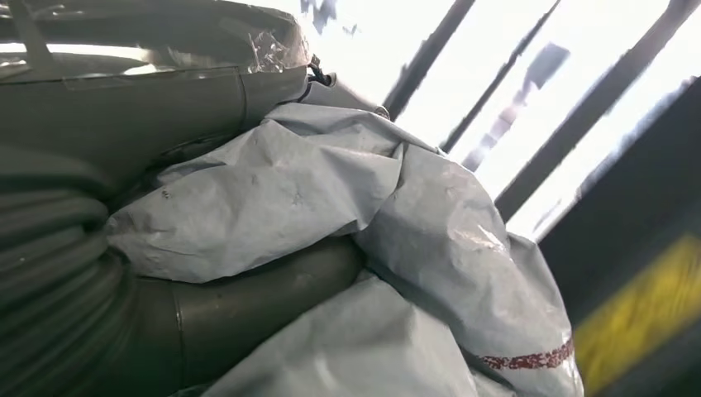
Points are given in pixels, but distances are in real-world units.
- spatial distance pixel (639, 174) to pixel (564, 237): 5.4 centimeters
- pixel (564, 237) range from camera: 22.3 centimeters
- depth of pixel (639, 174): 20.3 centimeters
